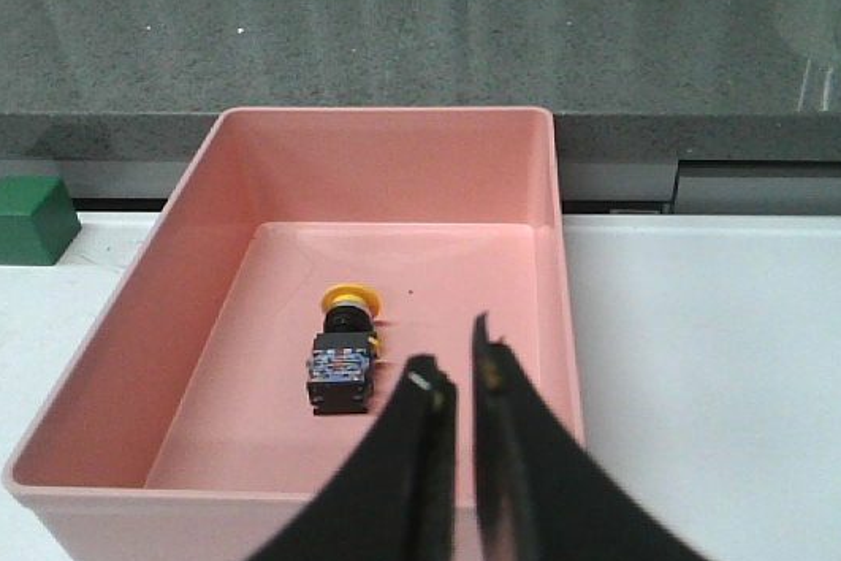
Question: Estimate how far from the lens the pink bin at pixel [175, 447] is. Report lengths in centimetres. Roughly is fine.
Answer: 45cm

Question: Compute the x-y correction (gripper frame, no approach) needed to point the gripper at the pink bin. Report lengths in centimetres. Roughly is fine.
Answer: left by 16cm; down by 22cm

